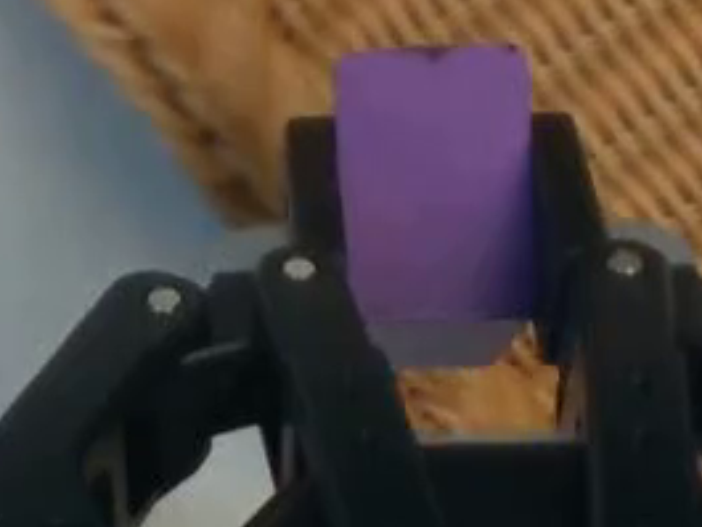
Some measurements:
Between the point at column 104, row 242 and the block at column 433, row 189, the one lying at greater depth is the point at column 104, row 242.
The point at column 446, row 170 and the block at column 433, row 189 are 0.3 centimeters apart.
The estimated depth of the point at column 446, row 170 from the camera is 21.3 centimeters.
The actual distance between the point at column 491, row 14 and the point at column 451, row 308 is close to 18.2 centimeters.
